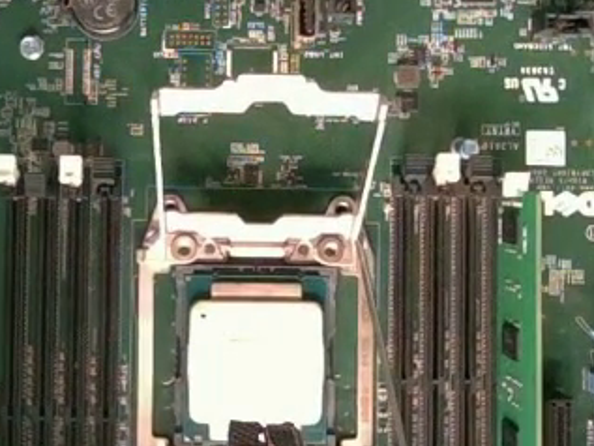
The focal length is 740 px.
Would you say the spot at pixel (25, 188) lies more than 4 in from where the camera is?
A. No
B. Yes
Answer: B
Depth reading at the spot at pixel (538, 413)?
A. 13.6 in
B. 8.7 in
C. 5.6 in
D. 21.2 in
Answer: B
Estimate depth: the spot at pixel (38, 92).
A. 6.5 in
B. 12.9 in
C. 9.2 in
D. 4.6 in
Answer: C
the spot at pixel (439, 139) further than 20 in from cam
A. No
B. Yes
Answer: A
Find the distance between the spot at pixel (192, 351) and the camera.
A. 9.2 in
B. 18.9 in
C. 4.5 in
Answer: A
